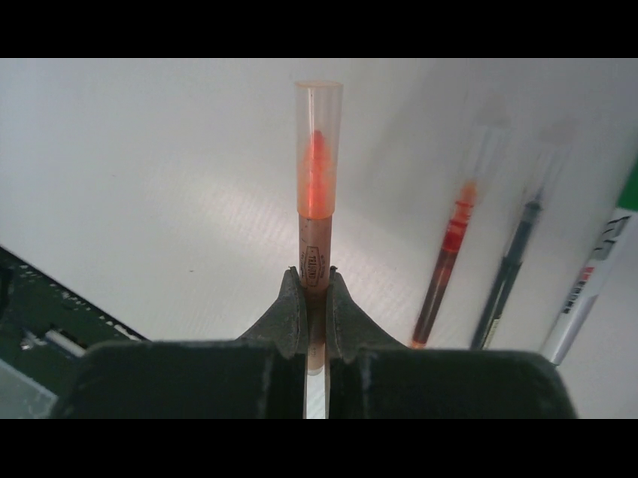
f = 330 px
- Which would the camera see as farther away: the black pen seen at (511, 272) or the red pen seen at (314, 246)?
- the black pen
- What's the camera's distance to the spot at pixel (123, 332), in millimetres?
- 267 mm
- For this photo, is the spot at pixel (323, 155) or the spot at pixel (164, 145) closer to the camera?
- the spot at pixel (323, 155)
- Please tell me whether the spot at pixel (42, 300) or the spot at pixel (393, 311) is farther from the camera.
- the spot at pixel (42, 300)
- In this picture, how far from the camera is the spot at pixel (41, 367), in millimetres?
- 301 mm
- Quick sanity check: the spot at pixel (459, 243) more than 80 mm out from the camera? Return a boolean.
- true
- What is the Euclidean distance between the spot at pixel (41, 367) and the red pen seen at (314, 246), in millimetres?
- 342 mm
